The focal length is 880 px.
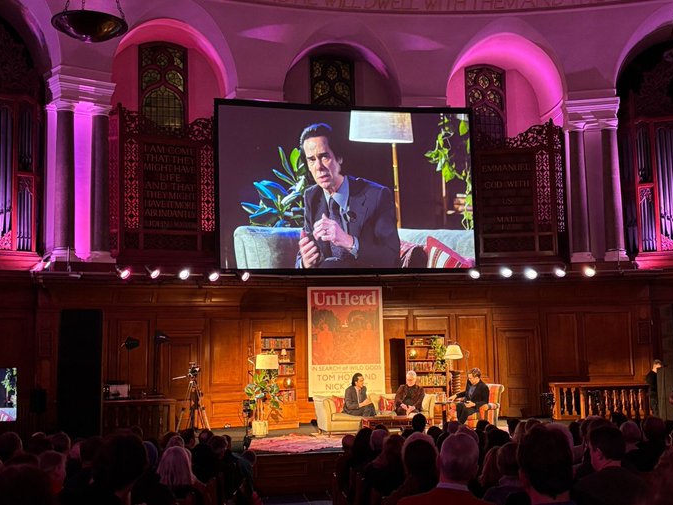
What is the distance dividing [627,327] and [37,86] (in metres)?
11.0

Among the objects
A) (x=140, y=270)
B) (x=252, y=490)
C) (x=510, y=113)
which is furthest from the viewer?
(x=510, y=113)

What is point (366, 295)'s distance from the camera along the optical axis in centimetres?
1474

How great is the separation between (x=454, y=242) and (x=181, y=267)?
4.73 metres

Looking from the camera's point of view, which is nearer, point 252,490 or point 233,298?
point 252,490

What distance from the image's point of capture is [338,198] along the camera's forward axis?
49.2 ft

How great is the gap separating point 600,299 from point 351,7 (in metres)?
6.91

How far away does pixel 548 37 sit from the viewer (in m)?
16.4

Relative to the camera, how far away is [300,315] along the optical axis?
15.2 m

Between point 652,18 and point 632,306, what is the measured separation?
5.32m

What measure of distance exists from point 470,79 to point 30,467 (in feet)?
53.4

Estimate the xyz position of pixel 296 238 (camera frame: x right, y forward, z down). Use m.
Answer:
(-0.67, 14.79, -0.24)

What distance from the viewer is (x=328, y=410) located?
13.2 metres

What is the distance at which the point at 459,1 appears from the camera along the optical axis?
638 inches

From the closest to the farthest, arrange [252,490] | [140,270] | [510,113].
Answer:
[252,490], [140,270], [510,113]

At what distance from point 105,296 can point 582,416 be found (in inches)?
312

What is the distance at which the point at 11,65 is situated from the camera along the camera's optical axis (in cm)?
1414

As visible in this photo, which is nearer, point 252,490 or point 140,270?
point 252,490

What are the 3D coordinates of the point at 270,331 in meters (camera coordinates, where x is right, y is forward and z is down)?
(-1.13, 15.06, 1.36)

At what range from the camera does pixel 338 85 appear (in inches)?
674

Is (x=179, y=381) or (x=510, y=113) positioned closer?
(x=179, y=381)

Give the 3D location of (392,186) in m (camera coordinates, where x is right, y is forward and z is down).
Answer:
(0.97, 15.27, -1.15)

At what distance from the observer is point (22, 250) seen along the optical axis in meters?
14.2
